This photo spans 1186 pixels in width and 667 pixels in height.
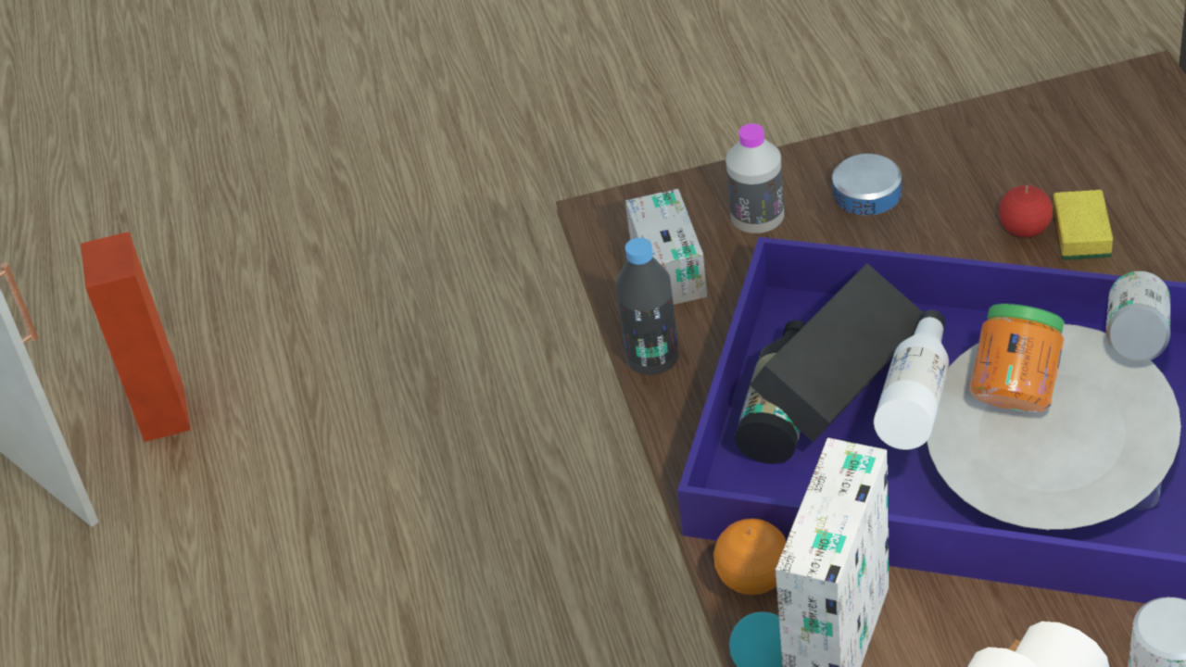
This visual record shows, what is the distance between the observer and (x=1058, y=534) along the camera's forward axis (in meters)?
2.243

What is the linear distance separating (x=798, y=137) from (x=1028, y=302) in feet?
4.946

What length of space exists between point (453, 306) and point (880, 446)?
1472 mm

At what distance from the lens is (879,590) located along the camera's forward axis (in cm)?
217.4

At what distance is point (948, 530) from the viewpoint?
2174 millimetres

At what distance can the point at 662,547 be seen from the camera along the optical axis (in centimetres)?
327.3

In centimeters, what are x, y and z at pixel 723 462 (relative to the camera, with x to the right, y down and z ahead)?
(14.5, 14.4, 236.4)

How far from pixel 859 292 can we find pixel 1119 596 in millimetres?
454

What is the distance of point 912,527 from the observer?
2186 millimetres

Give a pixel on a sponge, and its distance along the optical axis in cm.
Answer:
(1082, 225), 253.0 cm

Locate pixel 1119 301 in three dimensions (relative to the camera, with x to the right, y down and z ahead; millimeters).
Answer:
(566, -34, 2282)

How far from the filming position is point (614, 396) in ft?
11.514

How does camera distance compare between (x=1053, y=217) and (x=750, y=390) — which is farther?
(x=1053, y=217)

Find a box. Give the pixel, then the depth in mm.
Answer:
(670, 241), 2527 mm

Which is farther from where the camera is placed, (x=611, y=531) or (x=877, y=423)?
(x=611, y=531)

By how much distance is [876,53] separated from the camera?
13.370 feet

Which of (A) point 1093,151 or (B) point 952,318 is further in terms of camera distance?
(A) point 1093,151

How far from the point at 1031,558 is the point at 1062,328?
263 millimetres

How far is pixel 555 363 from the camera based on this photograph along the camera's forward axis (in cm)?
357.9
